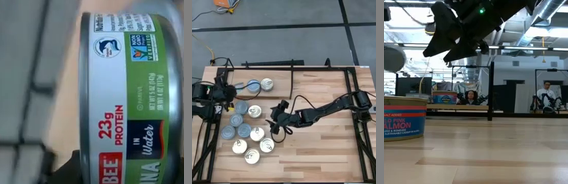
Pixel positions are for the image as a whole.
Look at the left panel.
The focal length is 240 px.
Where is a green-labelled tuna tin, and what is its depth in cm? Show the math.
Pixel: (133, 106)
Endpoints: (79, 106), (183, 106)
Apparent size = 183 - 79 = 104 px
True size ≈ 3.2 cm
Depth = focal length · true size / apparent size = 240 · 3.2 / 104 = 7.4 cm
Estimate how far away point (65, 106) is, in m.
0.34
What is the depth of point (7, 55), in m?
2.06
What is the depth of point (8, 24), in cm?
210.0
